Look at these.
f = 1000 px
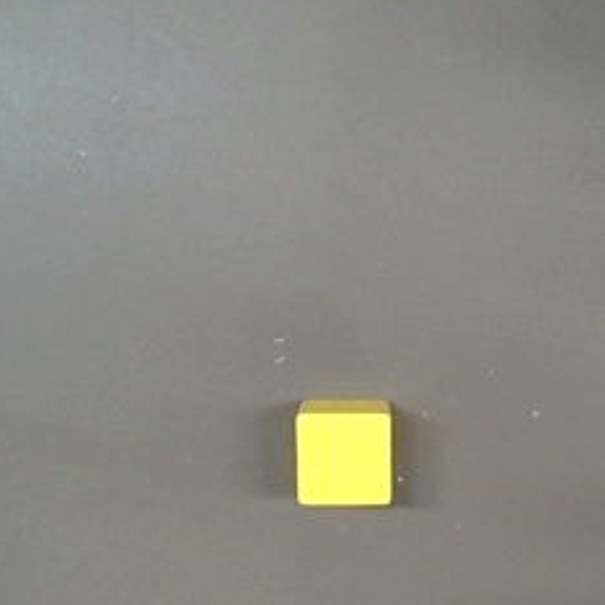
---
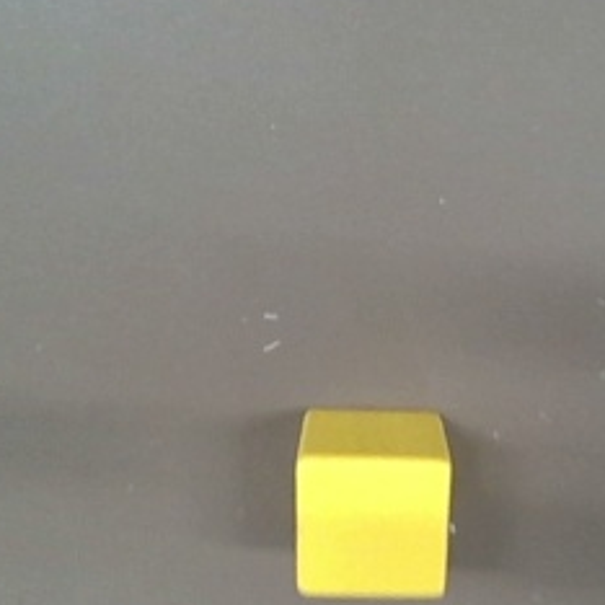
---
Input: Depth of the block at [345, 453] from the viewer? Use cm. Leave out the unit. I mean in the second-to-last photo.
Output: 52.4
